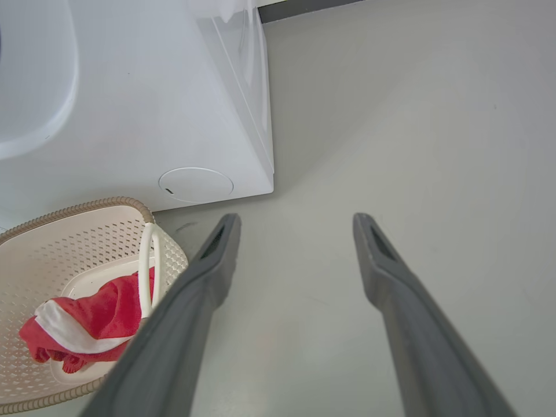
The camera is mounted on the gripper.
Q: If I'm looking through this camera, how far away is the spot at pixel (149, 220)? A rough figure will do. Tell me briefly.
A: Approximately 393 mm.
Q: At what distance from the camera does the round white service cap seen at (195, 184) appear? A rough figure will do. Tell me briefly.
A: Depth: 462 mm.
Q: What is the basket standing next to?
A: A white appliance
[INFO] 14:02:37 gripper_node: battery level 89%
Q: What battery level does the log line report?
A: The log line reports a battery level of 89%.
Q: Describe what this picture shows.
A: A gripper's two grey fingers reach over a plain grey floor, with a white appliance and a pale basket holding red and white cloth on the left.
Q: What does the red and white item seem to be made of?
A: Soft fabric
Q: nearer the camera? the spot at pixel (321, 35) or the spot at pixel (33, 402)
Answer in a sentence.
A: That would be the spot at pixel (33, 402).
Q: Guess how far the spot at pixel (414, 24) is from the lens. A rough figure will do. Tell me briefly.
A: Close to 644 mm.
